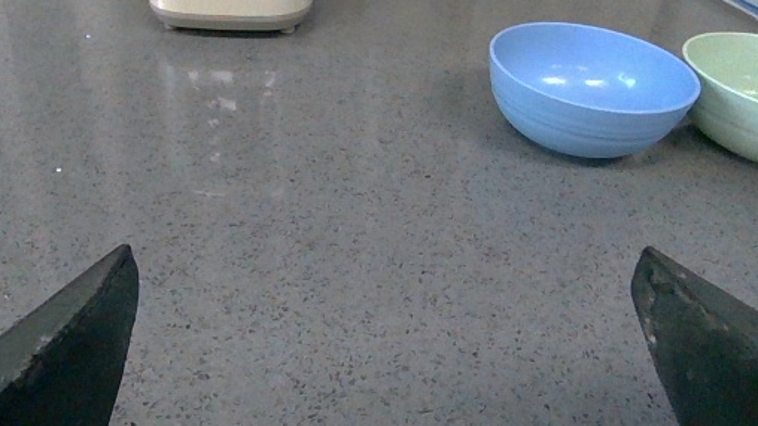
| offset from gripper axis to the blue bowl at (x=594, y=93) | right by 19.2 cm, down by 11.8 cm |
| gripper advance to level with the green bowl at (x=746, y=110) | 25.0 cm |
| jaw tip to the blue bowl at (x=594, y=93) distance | 39.1 cm |
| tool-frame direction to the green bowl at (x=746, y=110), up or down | down |
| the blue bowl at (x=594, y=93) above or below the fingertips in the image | above |
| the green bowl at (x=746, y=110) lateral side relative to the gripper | right |
